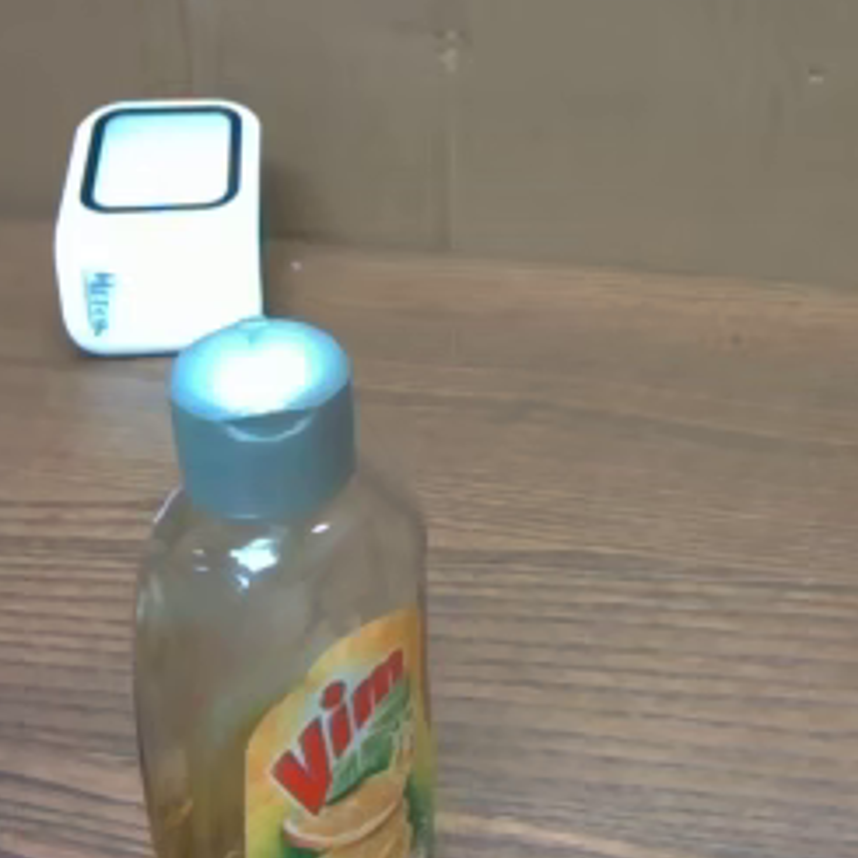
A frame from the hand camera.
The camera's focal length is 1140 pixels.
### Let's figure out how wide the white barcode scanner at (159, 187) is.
around 8.8 cm

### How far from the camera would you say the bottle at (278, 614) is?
around 19.8 cm

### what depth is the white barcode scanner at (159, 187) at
around 53.5 cm

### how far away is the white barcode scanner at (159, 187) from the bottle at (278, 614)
around 38.3 cm

